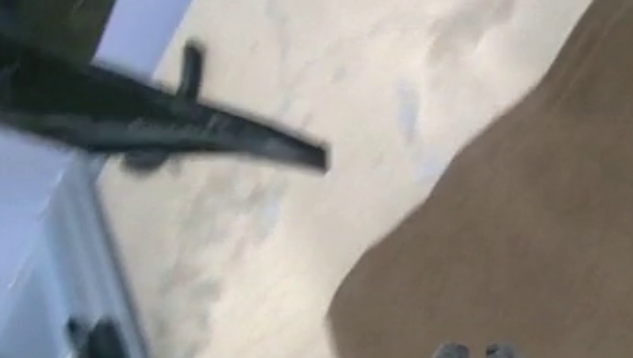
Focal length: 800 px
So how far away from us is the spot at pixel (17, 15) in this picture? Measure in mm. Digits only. 226
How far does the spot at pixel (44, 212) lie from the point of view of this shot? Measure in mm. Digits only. 784
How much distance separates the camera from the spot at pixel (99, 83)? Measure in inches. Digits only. 8.4
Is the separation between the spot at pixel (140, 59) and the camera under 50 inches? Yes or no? yes
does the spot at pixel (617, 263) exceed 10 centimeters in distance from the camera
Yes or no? yes
